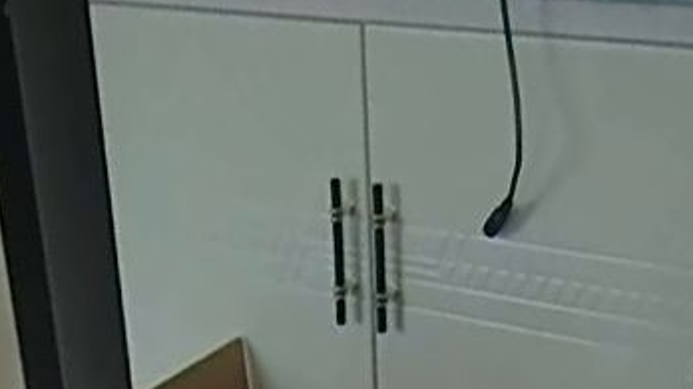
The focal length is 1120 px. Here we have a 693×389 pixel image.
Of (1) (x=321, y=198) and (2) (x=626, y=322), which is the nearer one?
(2) (x=626, y=322)

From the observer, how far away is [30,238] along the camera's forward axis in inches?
56.26

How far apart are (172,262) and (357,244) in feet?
0.886

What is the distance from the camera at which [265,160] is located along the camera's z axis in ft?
4.196

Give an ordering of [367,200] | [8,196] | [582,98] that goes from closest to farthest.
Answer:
[582,98], [367,200], [8,196]

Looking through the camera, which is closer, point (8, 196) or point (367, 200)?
point (367, 200)

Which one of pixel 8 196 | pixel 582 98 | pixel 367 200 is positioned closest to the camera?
pixel 582 98

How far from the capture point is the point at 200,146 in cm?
132.8

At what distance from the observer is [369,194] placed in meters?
1.231

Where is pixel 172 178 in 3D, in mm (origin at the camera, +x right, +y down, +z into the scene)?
(-207, -19, 1363)

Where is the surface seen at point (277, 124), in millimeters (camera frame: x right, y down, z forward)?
(-75, -77, 1250)

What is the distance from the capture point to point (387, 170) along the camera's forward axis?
1210 millimetres

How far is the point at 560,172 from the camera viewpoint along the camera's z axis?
118.3 cm

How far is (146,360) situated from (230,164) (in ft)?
1.038

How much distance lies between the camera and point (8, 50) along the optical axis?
4.425 ft

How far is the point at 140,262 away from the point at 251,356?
18.4cm

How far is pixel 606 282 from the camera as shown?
3.670 ft

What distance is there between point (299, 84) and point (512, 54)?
0.894ft

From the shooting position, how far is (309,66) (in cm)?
121.8

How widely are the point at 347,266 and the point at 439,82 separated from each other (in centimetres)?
26.4

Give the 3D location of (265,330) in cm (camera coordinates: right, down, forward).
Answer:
(-9.7, 16.4, 137.2)

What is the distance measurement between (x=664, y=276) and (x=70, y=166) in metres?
0.737

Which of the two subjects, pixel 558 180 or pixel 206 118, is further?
pixel 206 118
